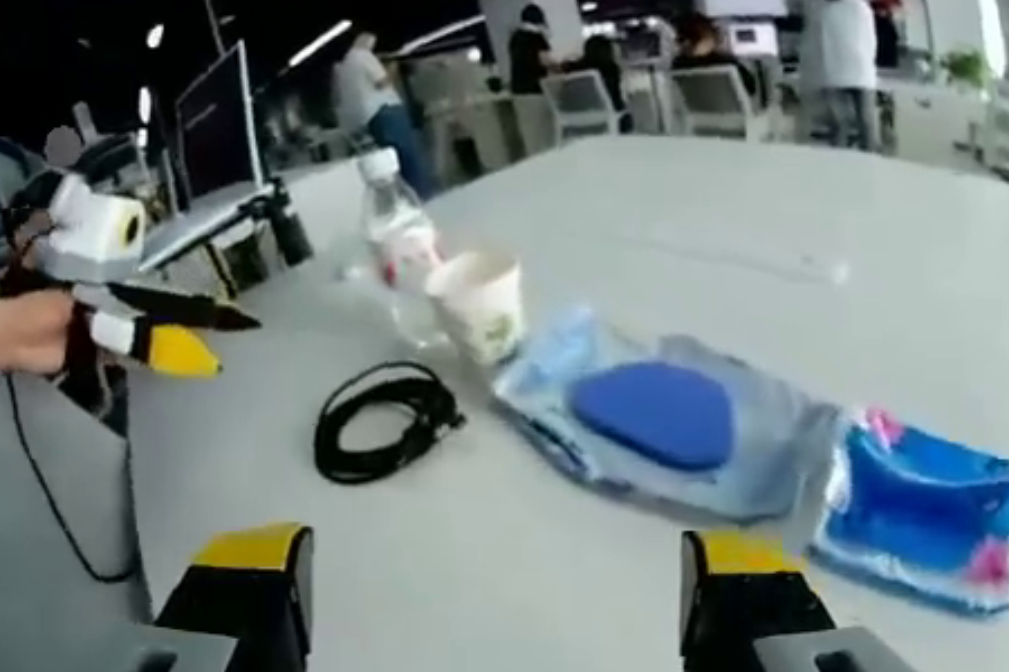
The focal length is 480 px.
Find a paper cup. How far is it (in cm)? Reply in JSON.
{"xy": [483, 299], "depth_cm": 32.0}
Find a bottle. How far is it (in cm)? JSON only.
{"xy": [402, 238], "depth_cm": 36.8}
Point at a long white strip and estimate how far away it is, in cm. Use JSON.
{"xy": [337, 30], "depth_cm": 427.2}
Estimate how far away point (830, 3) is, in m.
1.57
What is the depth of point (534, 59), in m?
3.11
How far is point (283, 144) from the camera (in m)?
4.44
